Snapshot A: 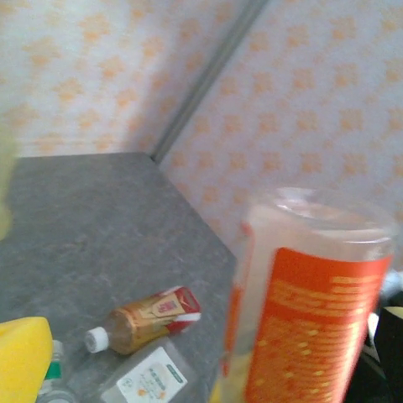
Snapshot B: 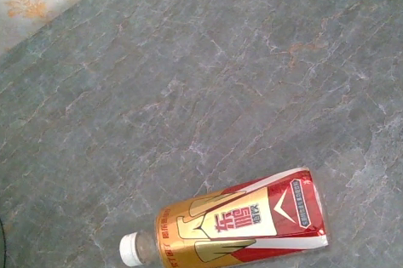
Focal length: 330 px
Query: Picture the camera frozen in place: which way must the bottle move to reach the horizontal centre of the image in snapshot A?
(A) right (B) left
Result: A
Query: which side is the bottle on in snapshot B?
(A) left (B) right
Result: B
